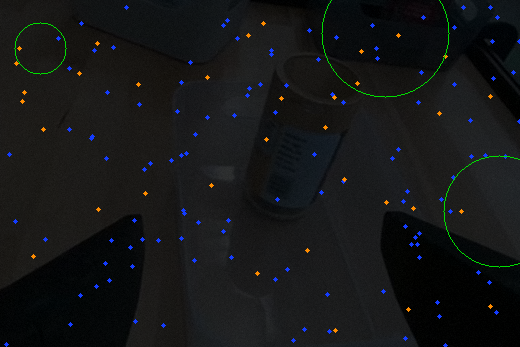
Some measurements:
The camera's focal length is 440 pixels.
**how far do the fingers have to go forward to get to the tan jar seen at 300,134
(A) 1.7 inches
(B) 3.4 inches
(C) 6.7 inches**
C

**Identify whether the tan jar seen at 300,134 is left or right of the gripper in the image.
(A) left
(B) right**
B

